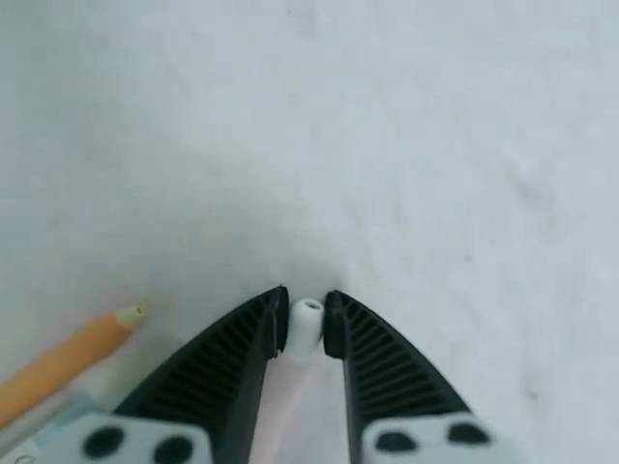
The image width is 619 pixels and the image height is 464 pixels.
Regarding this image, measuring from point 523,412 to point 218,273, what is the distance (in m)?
0.121

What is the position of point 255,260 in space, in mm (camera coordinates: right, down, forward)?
(-17, 12, 151)

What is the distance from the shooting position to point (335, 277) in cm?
15.5

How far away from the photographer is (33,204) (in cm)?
14.6

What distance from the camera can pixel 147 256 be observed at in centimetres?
15.1

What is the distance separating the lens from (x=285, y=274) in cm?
15.4

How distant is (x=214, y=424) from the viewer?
0.269 feet

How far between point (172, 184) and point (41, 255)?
0.053 meters

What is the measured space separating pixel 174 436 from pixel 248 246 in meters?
0.080

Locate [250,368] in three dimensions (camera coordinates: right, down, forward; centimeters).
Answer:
(-1.2, 3.2, 9.9)

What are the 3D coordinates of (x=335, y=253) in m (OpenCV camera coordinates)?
(0.011, 0.010, 0.152)

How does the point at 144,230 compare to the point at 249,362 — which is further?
the point at 144,230

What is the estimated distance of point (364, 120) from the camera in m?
0.139

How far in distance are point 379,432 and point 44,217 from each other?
0.128m

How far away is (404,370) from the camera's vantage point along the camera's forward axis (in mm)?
95

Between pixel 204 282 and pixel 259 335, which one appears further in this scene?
pixel 204 282

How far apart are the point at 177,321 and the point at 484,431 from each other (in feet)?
0.363

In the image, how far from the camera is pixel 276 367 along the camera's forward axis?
0.510ft

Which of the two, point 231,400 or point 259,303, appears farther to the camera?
point 259,303

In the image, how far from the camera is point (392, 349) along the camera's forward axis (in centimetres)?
10.1

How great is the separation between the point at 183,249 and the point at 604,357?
150mm
